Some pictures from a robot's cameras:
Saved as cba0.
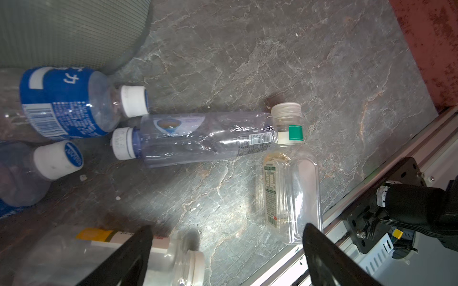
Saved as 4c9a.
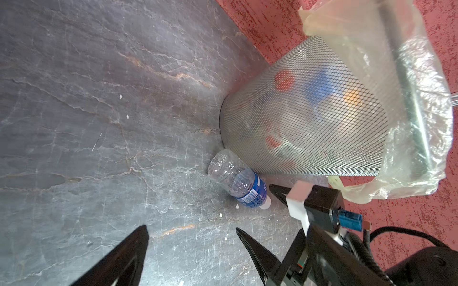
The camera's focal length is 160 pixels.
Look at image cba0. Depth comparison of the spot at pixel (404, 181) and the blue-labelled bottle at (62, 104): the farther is the spot at pixel (404, 181).
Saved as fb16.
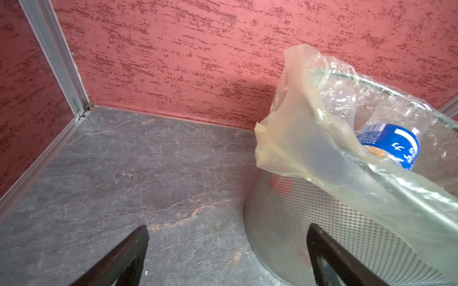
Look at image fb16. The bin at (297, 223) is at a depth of 21.5cm.
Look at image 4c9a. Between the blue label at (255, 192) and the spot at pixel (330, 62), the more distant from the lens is the blue label at (255, 192).
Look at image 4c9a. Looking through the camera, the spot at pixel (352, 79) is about 17.5cm away.
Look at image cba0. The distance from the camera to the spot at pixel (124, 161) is 19.7cm.
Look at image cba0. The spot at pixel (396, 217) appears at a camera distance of 24.9cm.
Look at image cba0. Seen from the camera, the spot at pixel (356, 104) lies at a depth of 30.3cm.
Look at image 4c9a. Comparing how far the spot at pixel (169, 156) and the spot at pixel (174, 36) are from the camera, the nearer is the spot at pixel (169, 156).
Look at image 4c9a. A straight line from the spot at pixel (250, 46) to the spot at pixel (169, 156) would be 43.2cm long.
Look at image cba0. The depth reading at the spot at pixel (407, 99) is 34.1cm.
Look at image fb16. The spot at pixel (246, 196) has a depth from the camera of 39.2cm.
